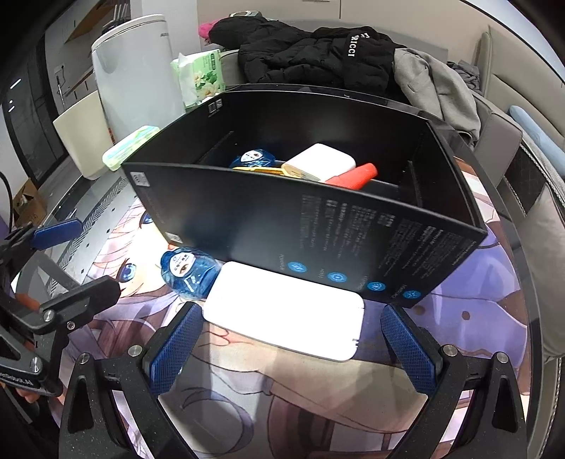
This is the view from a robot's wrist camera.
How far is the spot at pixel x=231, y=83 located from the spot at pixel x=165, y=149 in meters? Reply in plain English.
The segment joining the spot at pixel x=231, y=83 and the spot at pixel x=165, y=149 has a length of 0.846m.
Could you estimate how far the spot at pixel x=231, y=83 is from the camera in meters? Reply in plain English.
In this image, the depth of the spot at pixel x=231, y=83 is roughly 0.686m.
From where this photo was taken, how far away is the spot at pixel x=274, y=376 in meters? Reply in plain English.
The spot at pixel x=274, y=376 appears at a camera distance of 0.096m.
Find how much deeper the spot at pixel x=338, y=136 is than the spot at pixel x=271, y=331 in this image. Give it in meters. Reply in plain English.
How much farther the spot at pixel x=338, y=136 is than the spot at pixel x=271, y=331 from the camera: 0.055m.
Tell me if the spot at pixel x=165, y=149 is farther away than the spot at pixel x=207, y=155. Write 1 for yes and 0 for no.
0
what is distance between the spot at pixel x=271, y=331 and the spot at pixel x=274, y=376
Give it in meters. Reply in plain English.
The vector from the spot at pixel x=271, y=331 to the spot at pixel x=274, y=376 has a length of 0.025m.
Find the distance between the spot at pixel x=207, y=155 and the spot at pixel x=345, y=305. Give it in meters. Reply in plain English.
Measured in 3D, the distance from the spot at pixel x=207, y=155 to the spot at pixel x=345, y=305 is 0.153m.
